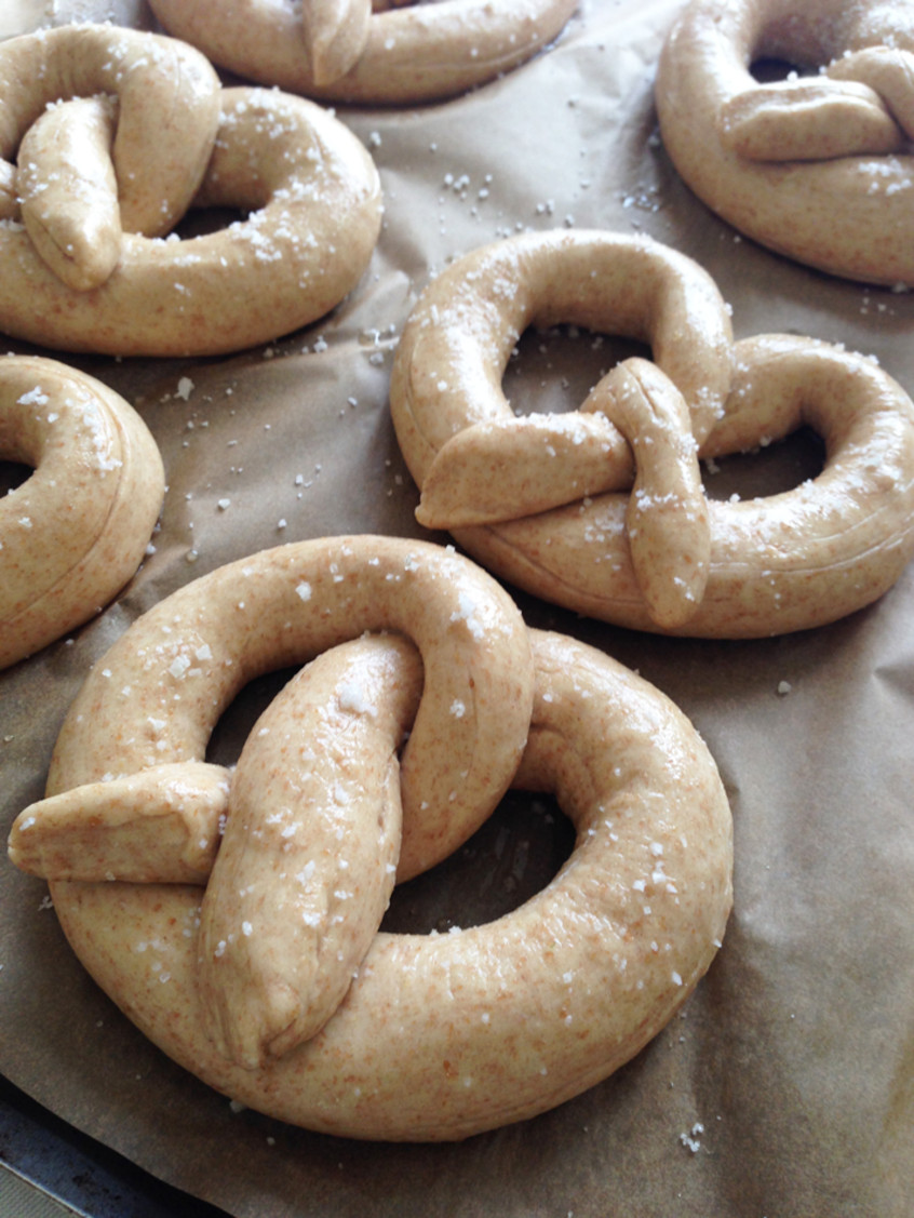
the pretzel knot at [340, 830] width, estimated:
0.115 m
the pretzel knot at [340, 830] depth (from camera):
0.213 m
